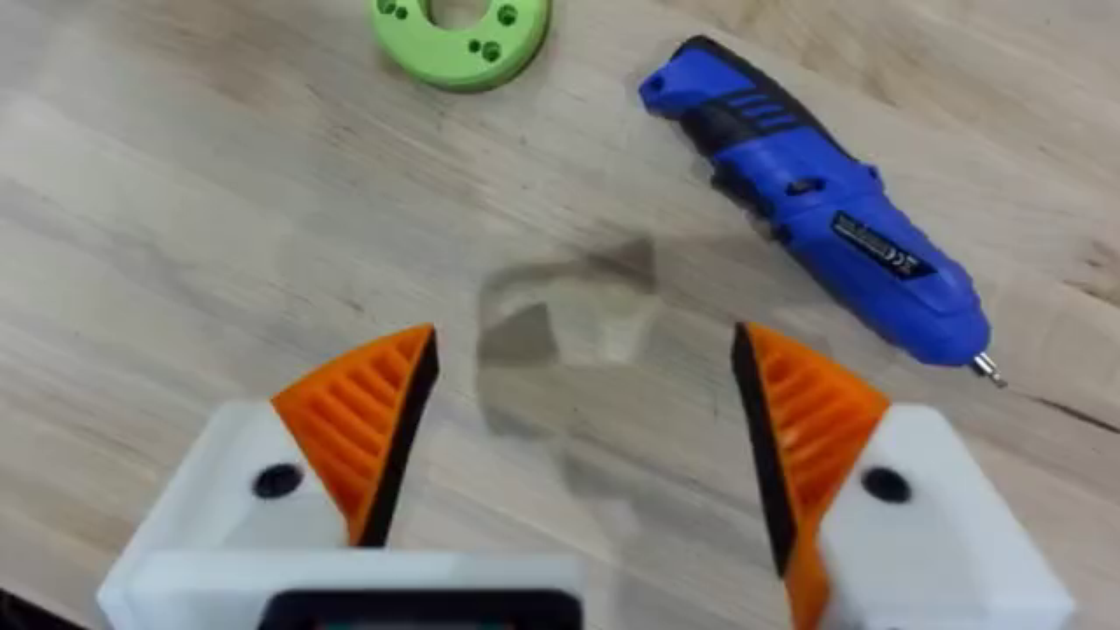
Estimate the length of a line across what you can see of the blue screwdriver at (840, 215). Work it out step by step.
True size: about 5.1 cm
Endpoints: (799, 261), (879, 173)
Size in pixels = sqrt((879 - 799)^2 + (261 - 173)^2) = 119 px
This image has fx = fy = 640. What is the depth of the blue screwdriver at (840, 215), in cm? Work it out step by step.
Distance = focal length * true size / size in pixels = 640 * 5.1 / 119 = 27.4 cm
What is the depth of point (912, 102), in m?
0.326
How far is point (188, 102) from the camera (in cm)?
34.8
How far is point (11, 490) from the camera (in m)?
0.372
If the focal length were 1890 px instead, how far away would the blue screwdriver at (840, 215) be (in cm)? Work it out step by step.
Distance = focal length * true size / size in pixels = 1890 * 5.1 / 119 = 81.0 cm
